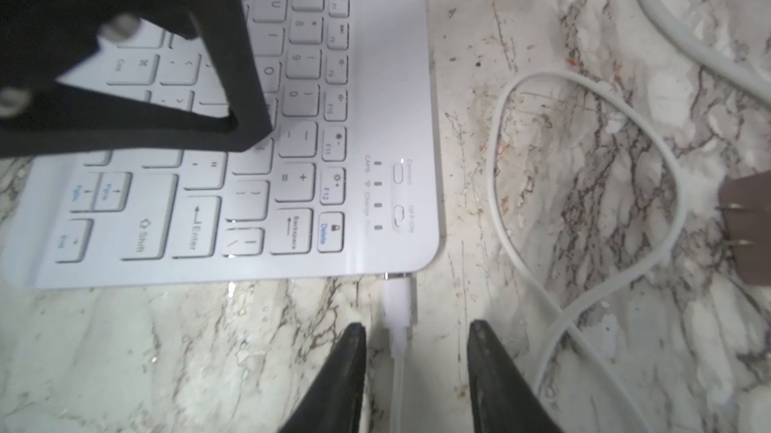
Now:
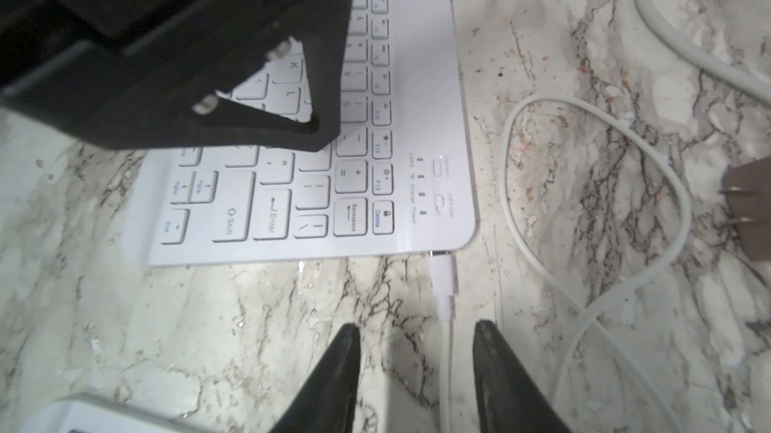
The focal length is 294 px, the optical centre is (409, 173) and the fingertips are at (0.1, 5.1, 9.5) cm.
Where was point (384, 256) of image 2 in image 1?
[331, 277]
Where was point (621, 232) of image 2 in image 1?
[605, 250]
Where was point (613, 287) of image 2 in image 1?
[593, 314]
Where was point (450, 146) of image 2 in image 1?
[414, 148]
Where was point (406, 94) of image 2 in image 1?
[364, 83]
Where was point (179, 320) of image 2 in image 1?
[77, 355]
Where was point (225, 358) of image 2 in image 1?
[132, 401]
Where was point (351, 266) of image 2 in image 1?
[292, 289]
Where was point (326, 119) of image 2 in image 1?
[245, 116]
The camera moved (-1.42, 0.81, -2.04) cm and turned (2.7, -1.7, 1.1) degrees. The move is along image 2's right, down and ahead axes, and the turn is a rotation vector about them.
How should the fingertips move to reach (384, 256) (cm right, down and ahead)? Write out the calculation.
Same point in image 1: (331, 277)
Lens distortion: small
Corrected for the turn = (331, 277) rotated by (-2.7, 1.7, -1.1) degrees = (341, 293)
Parallax in x = 341 − 384 = -43 px
Pixels from centre = 341 − 409 = -68 px
Depth = (focal length × move right − pixels from centre × move ahead) / parallax = (294 × (-1.42) − (-68) × (-2.04)) / (-43) = (-417.48 − 138.72) / (-43) = -556.2 / (-43) = 12.9 cm
Right of the camera ≈ -1.1 cm
Down from the camera ≈ 3.4 cm
From the fingertips = (right, down, depth) − fingertips = (-1.1, 3.4, 12.9) − (0.1, 5.1, 9.5) = (-1.2, -1.7, 3.4) cm
Between the fingers? no
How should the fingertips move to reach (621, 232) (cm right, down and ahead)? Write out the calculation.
Same point in image 1: (605, 250)
Lens distortion: small
Corrected for the turn = (605, 250) rotated by (-2.7, 1.7, -1.1) degrees = (622, 263)
Parallax in y = 263 − 232 = 31 px
Pixels from centre = 263 − 173 = 90 px
Depth = (focal length × move down − pixels from centre × move ahead) / parallax = (294 × 0.81 − 90 × (-2.04)) / 31 = (238.14 − (-183.6)) / 31 = 421.74 / 31 = 13.6 cm
Right of the camera ≈ 9.8 cm
Down from the camera ≈ 2.5 cm
From the fingertips = (right, down, depth) − fingertips = (9.8, 2.5, 13.6) − (0.1, 5.1, 9.5) = (9.7, -2.6, 4.1) cm
Between the fingers? no
